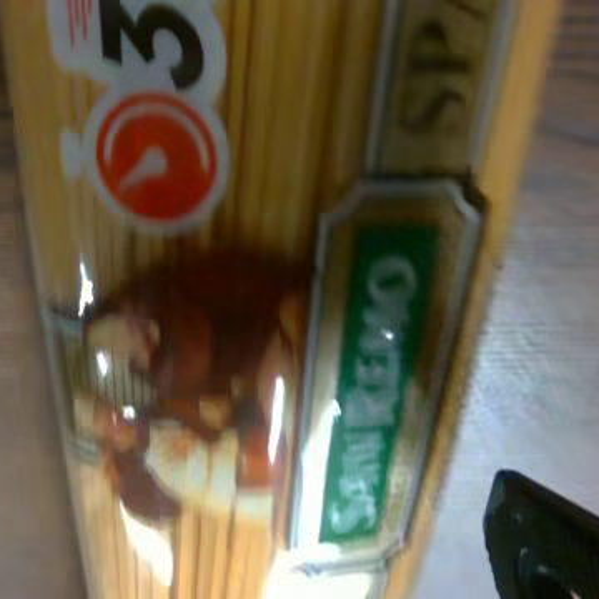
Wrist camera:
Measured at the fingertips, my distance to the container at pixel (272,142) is 6.0 cm.
